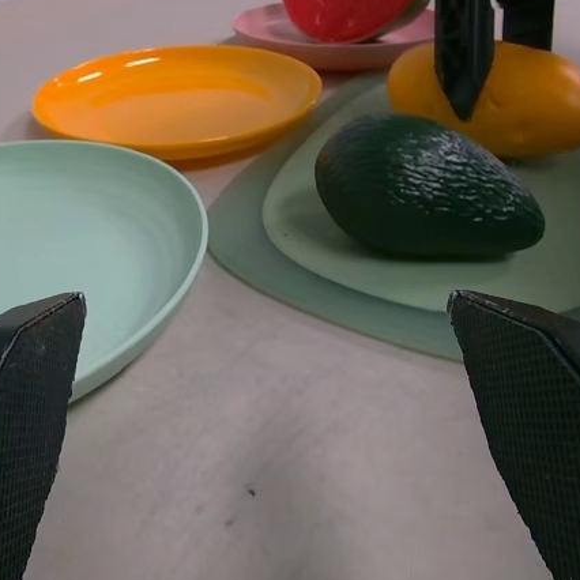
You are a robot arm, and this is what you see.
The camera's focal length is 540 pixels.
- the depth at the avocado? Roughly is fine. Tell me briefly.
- 201 millimetres, roughly.
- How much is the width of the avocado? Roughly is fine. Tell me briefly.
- Probably around 55 millimetres.
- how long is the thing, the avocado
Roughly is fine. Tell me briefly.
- Best guess, 80 millimetres.
